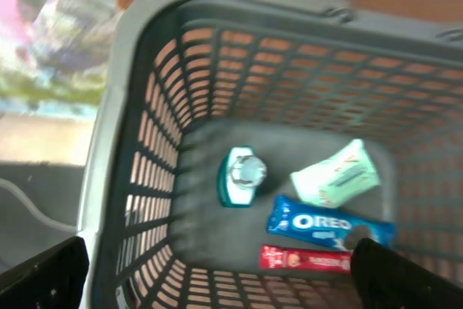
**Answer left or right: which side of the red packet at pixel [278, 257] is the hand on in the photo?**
left

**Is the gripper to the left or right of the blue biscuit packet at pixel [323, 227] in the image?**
left

